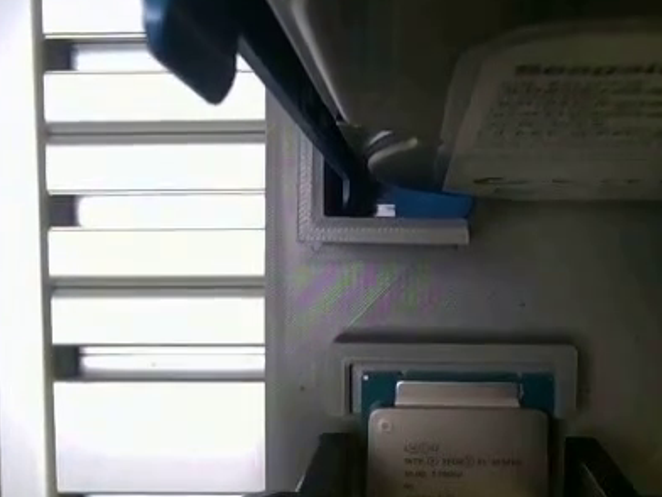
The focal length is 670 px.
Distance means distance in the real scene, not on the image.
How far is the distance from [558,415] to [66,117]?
0.146 metres

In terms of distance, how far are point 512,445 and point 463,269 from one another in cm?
4.3

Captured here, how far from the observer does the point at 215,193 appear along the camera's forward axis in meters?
0.177

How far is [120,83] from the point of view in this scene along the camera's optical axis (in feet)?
0.592

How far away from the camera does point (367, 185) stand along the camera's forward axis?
144 mm

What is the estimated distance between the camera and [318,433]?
0.167 metres

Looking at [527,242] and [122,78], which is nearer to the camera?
[527,242]

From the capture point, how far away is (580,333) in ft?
0.518

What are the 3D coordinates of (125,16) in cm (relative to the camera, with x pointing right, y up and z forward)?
(-5.3, 6.0, 17.9)

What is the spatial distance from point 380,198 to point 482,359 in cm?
4.4

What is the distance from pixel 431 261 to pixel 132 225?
0.079 m

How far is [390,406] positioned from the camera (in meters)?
0.153

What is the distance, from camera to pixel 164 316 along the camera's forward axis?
18.0cm

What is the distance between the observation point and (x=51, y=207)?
0.604 ft

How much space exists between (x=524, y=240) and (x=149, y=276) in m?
0.097

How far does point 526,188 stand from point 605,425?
6.8 centimetres

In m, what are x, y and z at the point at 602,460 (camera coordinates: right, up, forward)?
(0.055, -0.043, 0.129)

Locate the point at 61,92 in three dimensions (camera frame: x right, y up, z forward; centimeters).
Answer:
(-7.0, 4.1, 18.3)

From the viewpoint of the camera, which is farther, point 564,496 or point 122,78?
point 122,78

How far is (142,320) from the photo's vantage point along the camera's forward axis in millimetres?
181

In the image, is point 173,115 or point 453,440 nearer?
point 453,440
